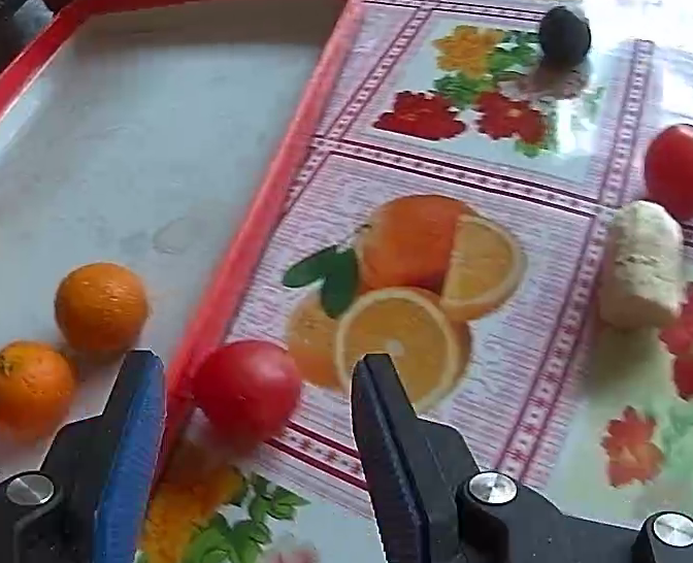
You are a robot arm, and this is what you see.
1. depth from camera for the red tomato located at x=248, y=388
A) 18.4 cm
B) 39.3 cm
A
2. Please identify which of the surface at x=245, y=164 and the surface at x=341, y=407 is nearest the camera.
A) the surface at x=245, y=164
B) the surface at x=341, y=407
B
3. 34 cm — is the table located at x=558, y=433 closer than that to the camera?
A) Yes
B) No
A
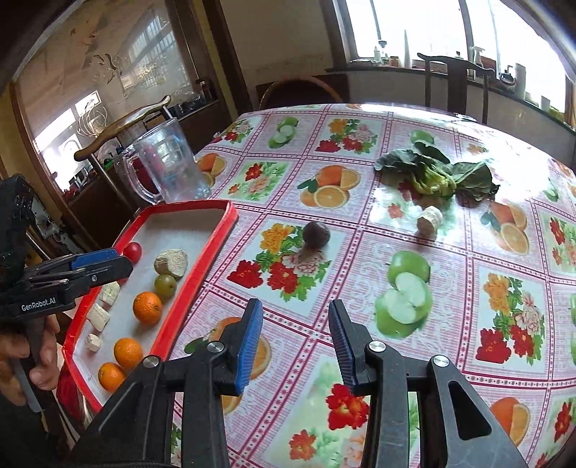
4. depth from camera for the tabletop located at x=360, y=252
A) 21.1 cm
B) 35.1 cm
A
5. Please identify which of the dark fruit located at x=316, y=234 and the surface at x=109, y=237 is nearest the camera.
A) the surface at x=109, y=237
B) the dark fruit located at x=316, y=234
B
6. 40 cm — is the surface at x=392, y=97 closer than that to the camera?
A) Yes
B) No
B
